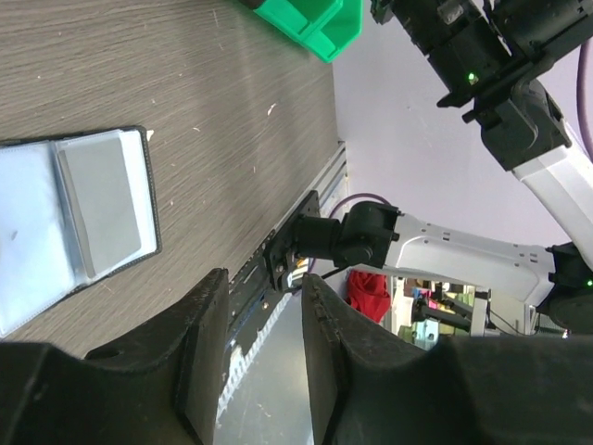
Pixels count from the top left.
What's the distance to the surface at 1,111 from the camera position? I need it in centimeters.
20.5
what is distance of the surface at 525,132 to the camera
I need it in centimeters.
36.6
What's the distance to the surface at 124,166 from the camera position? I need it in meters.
0.274
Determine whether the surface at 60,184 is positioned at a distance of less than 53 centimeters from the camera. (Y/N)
Y
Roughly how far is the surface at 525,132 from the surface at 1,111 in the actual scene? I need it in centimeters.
39.6
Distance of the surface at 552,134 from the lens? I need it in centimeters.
36.8
